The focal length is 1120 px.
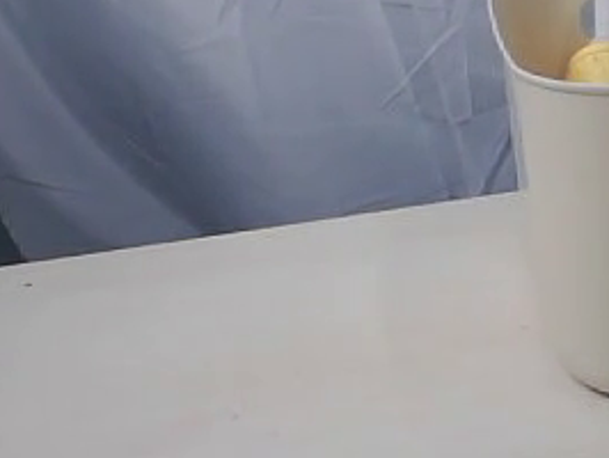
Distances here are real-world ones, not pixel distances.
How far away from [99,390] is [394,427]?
0.156 metres

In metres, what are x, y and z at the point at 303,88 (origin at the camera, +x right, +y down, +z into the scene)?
(-0.001, -0.104, 0.842)

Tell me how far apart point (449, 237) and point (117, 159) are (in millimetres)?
381

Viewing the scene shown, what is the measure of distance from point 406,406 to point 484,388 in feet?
0.120

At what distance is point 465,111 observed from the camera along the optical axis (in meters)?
0.822

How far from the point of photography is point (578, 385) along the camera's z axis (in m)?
0.497

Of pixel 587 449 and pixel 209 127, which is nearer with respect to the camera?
pixel 587 449

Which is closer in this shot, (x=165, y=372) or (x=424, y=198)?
(x=165, y=372)

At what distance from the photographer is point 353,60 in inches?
32.33

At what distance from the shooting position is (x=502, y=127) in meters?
0.823

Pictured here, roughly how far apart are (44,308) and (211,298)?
101 mm

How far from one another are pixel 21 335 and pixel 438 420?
0.836 feet

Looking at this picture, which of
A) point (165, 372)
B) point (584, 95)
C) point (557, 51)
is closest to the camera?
point (584, 95)

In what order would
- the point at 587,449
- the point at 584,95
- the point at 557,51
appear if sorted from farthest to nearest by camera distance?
the point at 557,51 → the point at 587,449 → the point at 584,95

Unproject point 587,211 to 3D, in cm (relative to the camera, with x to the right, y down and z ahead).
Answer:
(11.1, -0.7, 44.4)

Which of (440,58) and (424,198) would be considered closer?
(440,58)

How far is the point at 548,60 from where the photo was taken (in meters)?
0.606

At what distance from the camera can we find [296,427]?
0.500 meters

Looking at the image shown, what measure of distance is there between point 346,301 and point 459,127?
0.876ft

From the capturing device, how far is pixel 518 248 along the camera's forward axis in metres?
0.630

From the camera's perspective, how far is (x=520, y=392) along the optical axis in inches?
19.59

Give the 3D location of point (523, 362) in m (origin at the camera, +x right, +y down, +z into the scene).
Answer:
(0.102, 0.062, 0.521)

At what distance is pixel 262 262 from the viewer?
666mm
